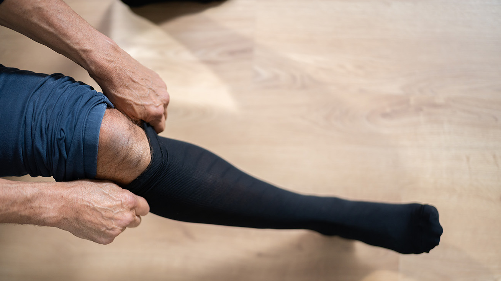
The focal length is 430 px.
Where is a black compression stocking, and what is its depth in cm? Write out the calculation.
Pixel: (272, 206)
Edges: (142, 175), (437, 236)
Span in pixels = √((437 − 142)² + (236 − 175)²) = 301 px
True span ≈ 46.0 cm
Distance from the camera = focal length × true span / span in pixels = 430 × 46.0 / 301 = 65.7 cm
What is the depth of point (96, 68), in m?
0.573
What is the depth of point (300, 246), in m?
0.800
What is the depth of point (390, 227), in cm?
69.8
